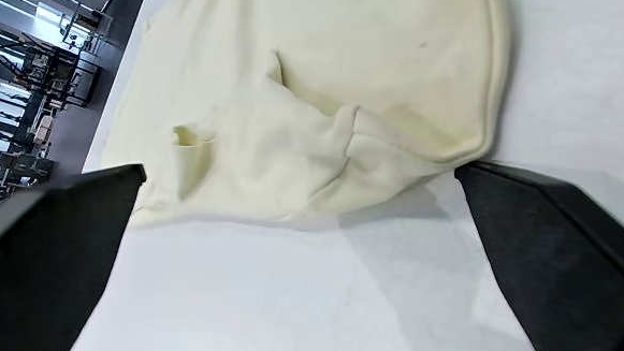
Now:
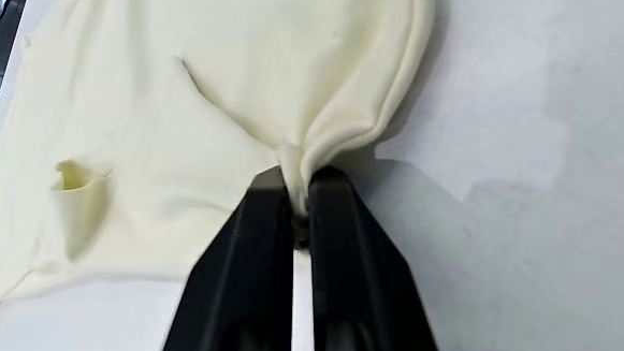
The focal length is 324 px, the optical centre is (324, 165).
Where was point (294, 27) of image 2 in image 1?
[370, 42]
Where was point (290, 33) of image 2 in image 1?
[365, 47]
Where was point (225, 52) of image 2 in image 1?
[310, 55]
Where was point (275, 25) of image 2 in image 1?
[354, 38]
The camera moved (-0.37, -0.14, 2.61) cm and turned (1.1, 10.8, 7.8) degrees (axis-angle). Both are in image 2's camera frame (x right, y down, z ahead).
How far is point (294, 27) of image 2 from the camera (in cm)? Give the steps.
Match in image 1: (370, 42)
Lens distortion: small
With the camera's turn undone = (370, 42) rotated by (-1.1, -10.8, -7.8) degrees = (292, 49)
Disparity in y = 49 - 27 = 22 px
Pixels from centre = 49 - 165 = -116 px
Depth = (focal length · move down - pixels from centre · move ahead) / disparity = (324 · (-0.14) - (-116) · 2.61) / 22 = (-45.36 - (-302.76)) / 22 = 257.4 / 22 = 11.7 cm
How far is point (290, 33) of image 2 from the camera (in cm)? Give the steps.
Match in image 1: (365, 47)
Lens distortion: small
With the camera's turn undone = (365, 47) rotated by (-1.1, -10.8, -7.8) degrees = (288, 54)
Disparity in y = 54 - 33 = 21 px
Pixels from centre = 54 - 165 = -111 px
Depth = (focal length · move down - pixels from centre · move ahead) / disparity = (324 · (-0.14) - (-111) · 2.61) / 21 = (-45.36 - (-289.71)) / 21 = 244.35 / 21 = 11.6 cm
